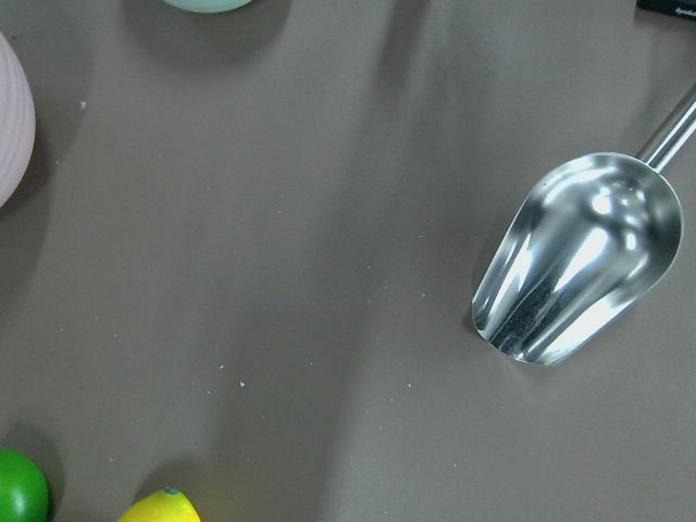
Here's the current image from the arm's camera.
(1) Which one is closer up, the point at [631, 208] or the point at [261, 103]? Reply in plain English.
Solution: Of the point at [631, 208] and the point at [261, 103], the lower depth value goes to the point at [631, 208].
(2) Would you say the point at [305, 169] lies more than 10 inches from where the camera is?
Solution: Yes
(3) Please report the distance between the lens and the point at [372, 260]. [inches] No need to be exact. Reply in plain English.
Solution: The distance between the lens and the point at [372, 260] is 14 inches.
(4) Estimate the camera's range to the point at [170, 278]. [inches] No need to be exact. Reply in plain English.
Solution: From the lens, the point at [170, 278] is about 15 inches away.
(5) Range to the point at [264, 420]? [inches] No need to be exact. Reply in plain English.
Solution: In this image, the depth of the point at [264, 420] is roughly 14 inches.
